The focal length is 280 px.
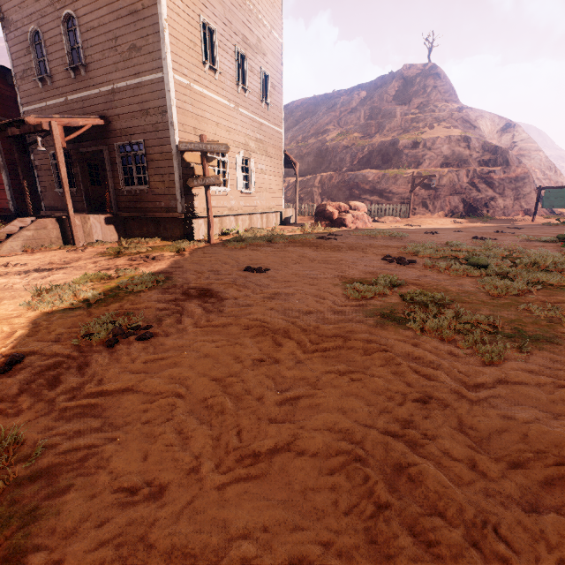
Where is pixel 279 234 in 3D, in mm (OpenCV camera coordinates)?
(-120, -1861, 10930)

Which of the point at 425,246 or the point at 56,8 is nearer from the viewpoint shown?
the point at 425,246

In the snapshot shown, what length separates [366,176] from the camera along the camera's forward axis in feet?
77.9

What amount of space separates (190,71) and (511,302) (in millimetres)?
10606

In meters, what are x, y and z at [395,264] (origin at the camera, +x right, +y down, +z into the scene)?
(2.71, -0.44, 6.79)

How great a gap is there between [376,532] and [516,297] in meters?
4.50

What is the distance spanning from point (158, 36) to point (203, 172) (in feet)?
12.8

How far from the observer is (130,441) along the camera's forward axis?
1.79m

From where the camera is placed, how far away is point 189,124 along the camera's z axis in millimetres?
9195

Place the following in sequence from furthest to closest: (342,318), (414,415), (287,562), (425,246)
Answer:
(425,246) → (342,318) → (414,415) → (287,562)

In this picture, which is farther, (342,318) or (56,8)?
(56,8)

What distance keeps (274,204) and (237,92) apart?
17.6ft

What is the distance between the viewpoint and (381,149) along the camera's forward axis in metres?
27.8

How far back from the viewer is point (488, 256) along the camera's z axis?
7.12m

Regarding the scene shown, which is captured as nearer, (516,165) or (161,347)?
(161,347)

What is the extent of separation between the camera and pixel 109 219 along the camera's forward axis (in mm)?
10180

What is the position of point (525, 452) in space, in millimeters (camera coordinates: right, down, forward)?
(1455, 1016, 1689)

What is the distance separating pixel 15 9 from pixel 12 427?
52.2ft

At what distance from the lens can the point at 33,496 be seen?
1.46 m

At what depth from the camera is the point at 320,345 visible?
2.92m

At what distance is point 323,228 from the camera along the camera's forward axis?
47.7 feet

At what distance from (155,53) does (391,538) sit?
11.3 m

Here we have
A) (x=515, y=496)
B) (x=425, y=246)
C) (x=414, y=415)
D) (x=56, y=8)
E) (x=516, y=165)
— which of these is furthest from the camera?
(x=516, y=165)
